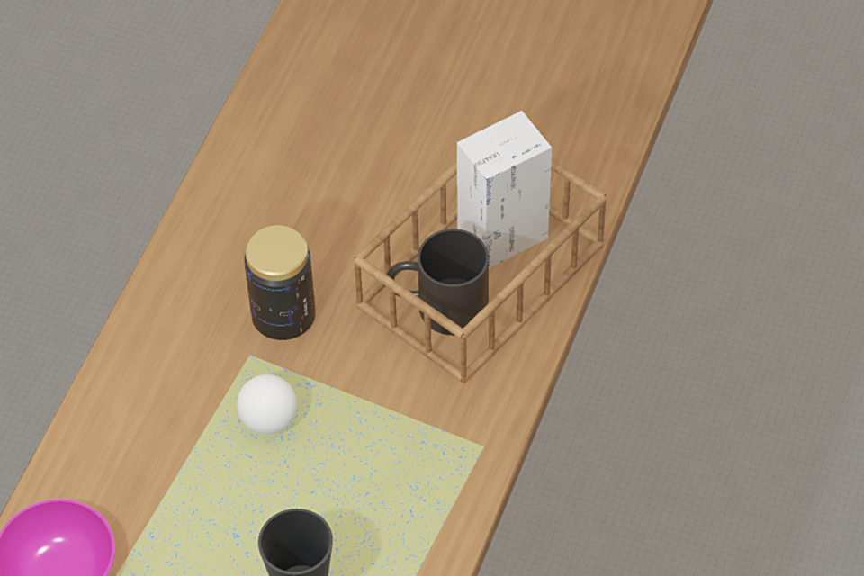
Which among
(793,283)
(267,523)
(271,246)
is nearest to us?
(267,523)

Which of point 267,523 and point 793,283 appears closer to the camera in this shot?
point 267,523

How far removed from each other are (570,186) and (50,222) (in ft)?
4.325

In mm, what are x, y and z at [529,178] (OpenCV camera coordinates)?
(110, -123, 2765)

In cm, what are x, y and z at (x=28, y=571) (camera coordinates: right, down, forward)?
(-43.4, 30.5, 263.5)

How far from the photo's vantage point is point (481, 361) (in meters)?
2.774

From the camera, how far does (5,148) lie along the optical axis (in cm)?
399.7

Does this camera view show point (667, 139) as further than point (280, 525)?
Yes

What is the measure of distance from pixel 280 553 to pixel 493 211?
46.7 centimetres

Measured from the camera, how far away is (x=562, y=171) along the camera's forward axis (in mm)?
2818

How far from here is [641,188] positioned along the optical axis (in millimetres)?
3933

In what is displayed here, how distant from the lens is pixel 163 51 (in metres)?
4.110

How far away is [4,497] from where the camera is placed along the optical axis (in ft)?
11.882

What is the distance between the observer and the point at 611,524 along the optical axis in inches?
141.04

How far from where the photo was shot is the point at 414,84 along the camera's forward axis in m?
3.022

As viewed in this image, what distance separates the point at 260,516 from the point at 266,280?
10.25 inches

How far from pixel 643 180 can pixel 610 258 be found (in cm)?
16.6

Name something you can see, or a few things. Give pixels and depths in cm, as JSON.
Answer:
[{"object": "jar", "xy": [280, 283], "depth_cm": 271.2}, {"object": "box", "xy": [505, 186], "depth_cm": 274.9}]
